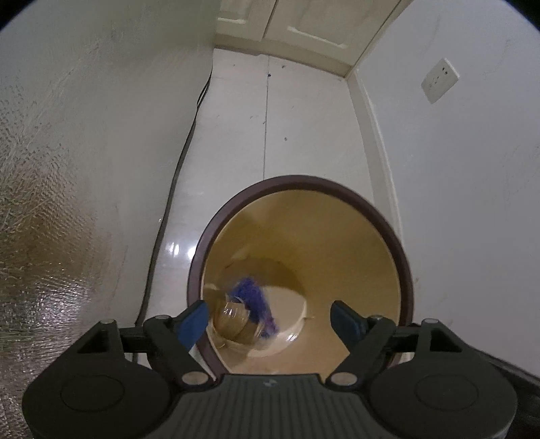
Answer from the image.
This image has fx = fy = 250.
Operator: Is it the case that the spot at pixel (x=171, y=80) lies farther from the camera than the spot at pixel (x=301, y=50)? (yes/no)
Robot: No
Operator: Straight-line distance, the bin near (x=388, y=233) to the spot at pixel (x=192, y=151)? Use a full sentence.
Robot: The distance separating the bin near (x=388, y=233) and the spot at pixel (x=192, y=151) is roughly 45.2cm.
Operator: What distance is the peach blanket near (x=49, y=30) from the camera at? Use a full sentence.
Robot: I don't see a peach blanket.
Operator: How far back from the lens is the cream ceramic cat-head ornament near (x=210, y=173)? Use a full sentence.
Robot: This image doesn't seem to have a cream ceramic cat-head ornament in it.
